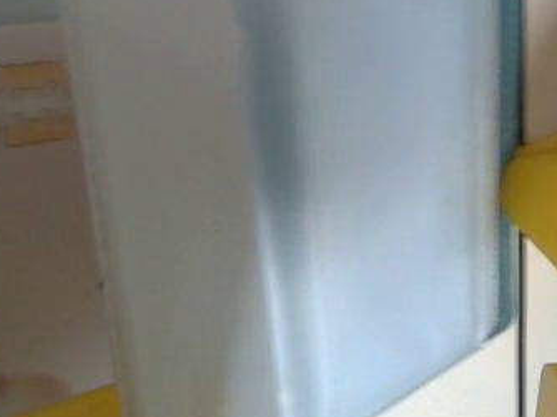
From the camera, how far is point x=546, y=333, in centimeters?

The camera is 19.8 centimeters from point x=546, y=333.

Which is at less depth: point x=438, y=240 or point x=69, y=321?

Point x=69, y=321 sits closer.

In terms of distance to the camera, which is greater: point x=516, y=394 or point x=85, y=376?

point x=516, y=394

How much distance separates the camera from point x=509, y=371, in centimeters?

I'd estimate 19.1 centimeters.

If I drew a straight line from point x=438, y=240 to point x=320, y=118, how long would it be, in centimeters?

Straight line: 4.5 centimeters.

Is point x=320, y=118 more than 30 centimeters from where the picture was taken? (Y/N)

N.

